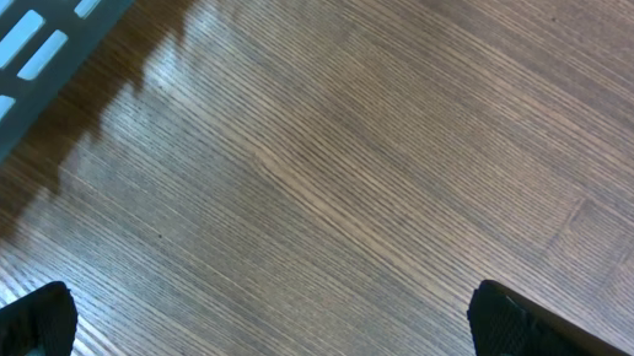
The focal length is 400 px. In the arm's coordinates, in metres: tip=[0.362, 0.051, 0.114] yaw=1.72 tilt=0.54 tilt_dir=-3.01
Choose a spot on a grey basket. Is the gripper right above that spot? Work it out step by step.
Grey basket: pixel (1, 9)
Where the gripper would land: (270, 244)
Error right in the image ≈ -0.095 m
Error up in the image ≈ 0.090 m
Image right, in the arm's axes = (cos(yaw), sin(yaw)) = (cos(1.72), sin(1.72)) = (-0.149, 0.989)
Image up, in the arm's axes = (-sin(yaw), cos(yaw)) = (-0.989, -0.149)
Move = error right × image right + error up × image up = -0.095 × (-0.149, 0.989) + 0.090 × (-0.989, -0.149) = (-0.075, -0.107) m
Goal = tip + move = (0.362, 0.051) + (-0.075, -0.107) = (0.287, -0.056) m
Length of the move = √((-0.075)² + (-0.107)²) = 0.131 m
Lined up (within 0.02 m)? 0.131 ≥ 0.02, so no
